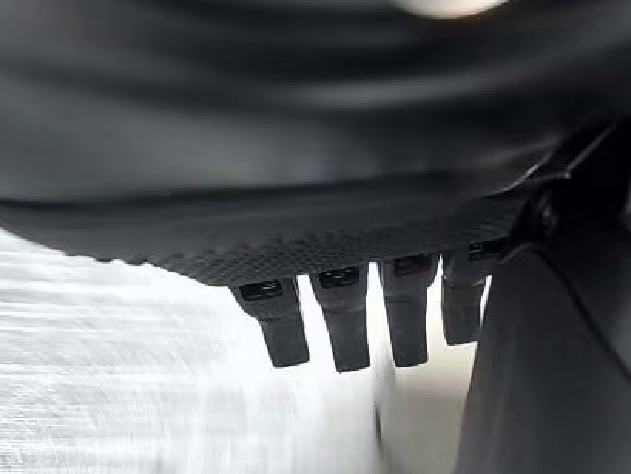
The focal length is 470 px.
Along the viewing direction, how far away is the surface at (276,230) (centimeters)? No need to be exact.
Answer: 8 cm
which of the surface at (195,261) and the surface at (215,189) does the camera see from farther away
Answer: the surface at (195,261)
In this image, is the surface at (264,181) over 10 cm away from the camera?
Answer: nope
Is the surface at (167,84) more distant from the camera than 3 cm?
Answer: yep
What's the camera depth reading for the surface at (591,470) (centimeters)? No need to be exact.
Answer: 6 cm
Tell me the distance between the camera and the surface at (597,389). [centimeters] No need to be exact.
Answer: 6 cm
